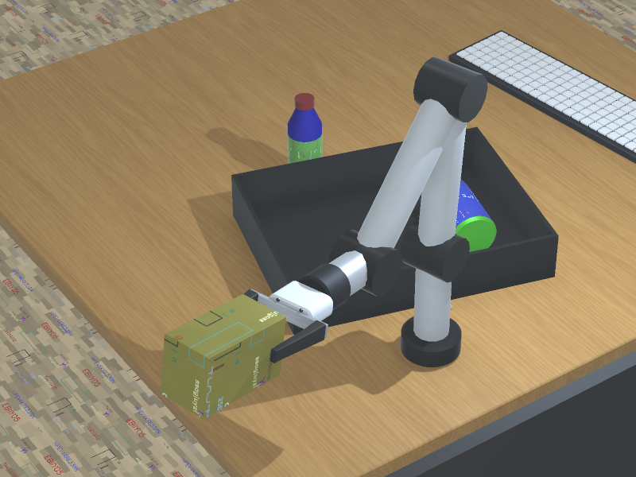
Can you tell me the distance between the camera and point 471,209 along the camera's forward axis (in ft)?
8.363

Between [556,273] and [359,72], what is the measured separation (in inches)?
24.63

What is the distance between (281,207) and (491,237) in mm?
336

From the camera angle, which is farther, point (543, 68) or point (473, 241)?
point (543, 68)

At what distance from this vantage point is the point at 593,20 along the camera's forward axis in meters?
4.468

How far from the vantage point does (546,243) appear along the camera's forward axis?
2501mm

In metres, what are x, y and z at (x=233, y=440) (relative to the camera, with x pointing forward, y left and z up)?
(2.274, 0.110, -0.263)

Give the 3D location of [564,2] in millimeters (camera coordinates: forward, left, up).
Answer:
(4542, -642, 613)

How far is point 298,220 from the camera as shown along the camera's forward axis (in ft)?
8.708

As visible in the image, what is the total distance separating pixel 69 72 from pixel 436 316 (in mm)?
962

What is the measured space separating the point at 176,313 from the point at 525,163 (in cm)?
64.7

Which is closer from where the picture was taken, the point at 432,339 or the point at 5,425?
the point at 432,339

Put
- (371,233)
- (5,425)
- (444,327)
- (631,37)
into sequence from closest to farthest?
(371,233) → (444,327) → (5,425) → (631,37)

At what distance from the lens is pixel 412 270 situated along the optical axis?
8.028 feet

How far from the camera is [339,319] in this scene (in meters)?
2.455

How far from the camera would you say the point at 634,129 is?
2.822 metres

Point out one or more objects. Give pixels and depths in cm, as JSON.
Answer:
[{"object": "bottle", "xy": [304, 130], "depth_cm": 265.4}]

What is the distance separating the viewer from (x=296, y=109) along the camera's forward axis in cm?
265.5
